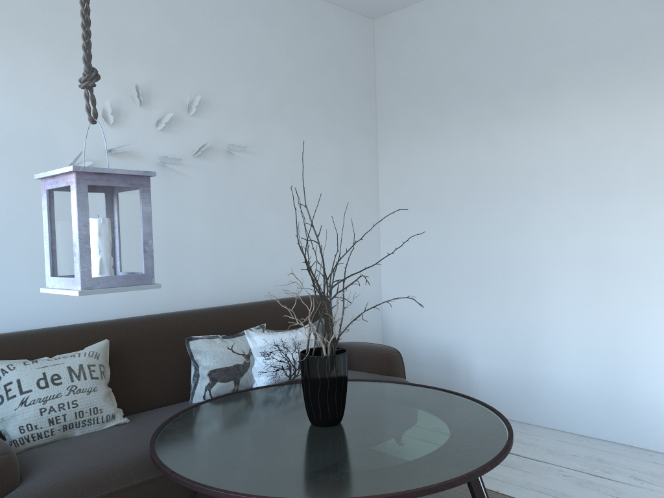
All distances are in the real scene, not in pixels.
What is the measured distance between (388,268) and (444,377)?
0.89m

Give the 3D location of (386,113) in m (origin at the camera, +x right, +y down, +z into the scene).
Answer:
(0.40, -1.08, 4.25)

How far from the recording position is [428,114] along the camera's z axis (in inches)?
157

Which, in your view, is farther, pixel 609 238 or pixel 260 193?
pixel 260 193

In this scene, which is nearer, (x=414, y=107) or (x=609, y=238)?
(x=609, y=238)

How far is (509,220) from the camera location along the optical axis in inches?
142

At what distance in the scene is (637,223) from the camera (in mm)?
3080

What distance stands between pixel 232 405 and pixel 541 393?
6.64ft

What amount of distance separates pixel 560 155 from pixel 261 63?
1875mm

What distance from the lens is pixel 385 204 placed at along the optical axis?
4294 mm

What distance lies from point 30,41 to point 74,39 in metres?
0.21

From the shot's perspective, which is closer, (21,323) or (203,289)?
(21,323)

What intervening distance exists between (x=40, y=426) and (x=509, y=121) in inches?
118

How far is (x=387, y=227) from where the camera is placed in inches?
169

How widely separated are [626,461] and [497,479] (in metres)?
0.73

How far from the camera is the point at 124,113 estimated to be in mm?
2924

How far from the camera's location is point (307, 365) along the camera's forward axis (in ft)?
6.82

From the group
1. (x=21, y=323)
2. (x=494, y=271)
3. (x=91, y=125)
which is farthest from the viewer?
(x=494, y=271)

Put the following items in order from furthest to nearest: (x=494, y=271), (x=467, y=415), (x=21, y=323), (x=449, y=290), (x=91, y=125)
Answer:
(x=449, y=290), (x=494, y=271), (x=91, y=125), (x=21, y=323), (x=467, y=415)

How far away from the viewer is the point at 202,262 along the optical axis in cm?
325

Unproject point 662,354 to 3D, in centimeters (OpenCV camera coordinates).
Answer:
(174, 50, 302)

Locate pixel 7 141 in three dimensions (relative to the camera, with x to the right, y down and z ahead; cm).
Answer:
(-144, -52, 254)

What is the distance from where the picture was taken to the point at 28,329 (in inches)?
103
